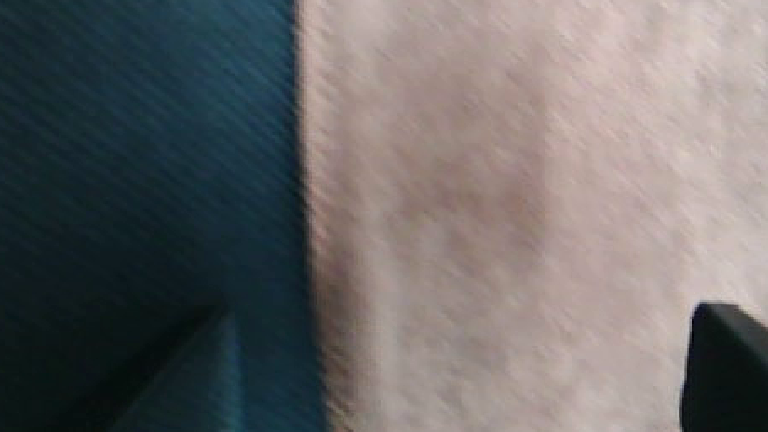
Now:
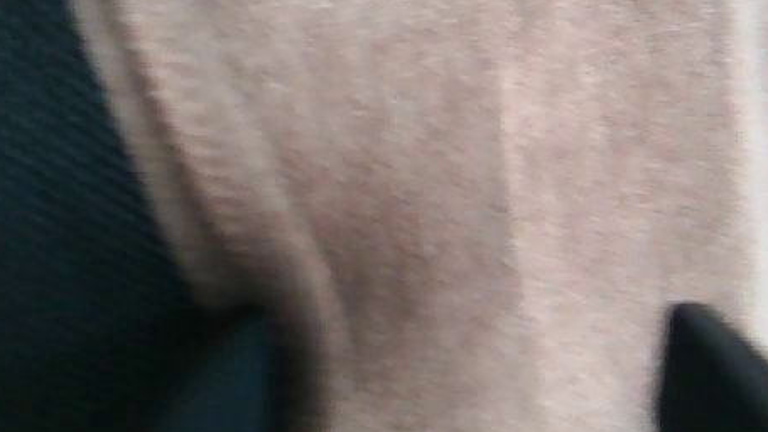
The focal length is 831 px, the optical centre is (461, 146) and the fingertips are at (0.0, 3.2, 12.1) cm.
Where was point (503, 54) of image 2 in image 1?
out of view
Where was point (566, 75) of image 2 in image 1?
[742, 21]
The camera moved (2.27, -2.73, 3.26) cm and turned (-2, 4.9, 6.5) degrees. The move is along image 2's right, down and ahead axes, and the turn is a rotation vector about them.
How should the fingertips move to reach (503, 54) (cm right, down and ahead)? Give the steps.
Match in image 1: out of view, so can't triangulate
Depth by eye ≈ 14.5 cm
Right of the camera = (x − centre x) × depth ÷ focal length = (503 − 461) × 14.5 ÷ 831 = 0.7 cm
Down from the camera = (y − centre y) × depth ÷ focal length = (54 − 146) × 14.5 ÷ 831 = -1.6 cm
Offset = (right, down, depth) − fingertips = (0.7, -1.6, 14.5) − (0.0, 3.2, 12.1) = (0.7, -4.8, 2.4) cm
Is that point where the fingertips would close? no
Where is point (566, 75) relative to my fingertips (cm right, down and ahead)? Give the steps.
Match in image 1: (742, 21)
Lens distortion: small
Without the rotation = (742, 21) rotated by (2, -4.9, -6.5) degrees = (649, -32)
Disparity in y = -32 − 75 = -107 px
Pixels from centre = -32 − 146 = -178 px
Depth = (focal length × move down − pixels from centre × move ahead) ÷ disparity = (831 × (-2.73) − (-178) × 3.26) ÷ (-107) = (-2268.63 − (-580.28)) ÷ (-107) = -1688.35 ÷ (-107) = 15.8 cm
Right of the camera = (x − centre x) × depth ÷ focal length = (566 − 461) × 15.8 ÷ 831 = 2.0 cm
Down from the camera = (y − centre y) × depth ÷ focal length = (75 − 146) × 15.8 ÷ 831 = -1.3 cm
Offset = (right, down, depth) − fingertips = (2.0, -1.3, 15.8) − (0.0, 3.2, 12.1) = (2.0, -4.5, 3.7) cm
Is that point where the fingertips would close? no
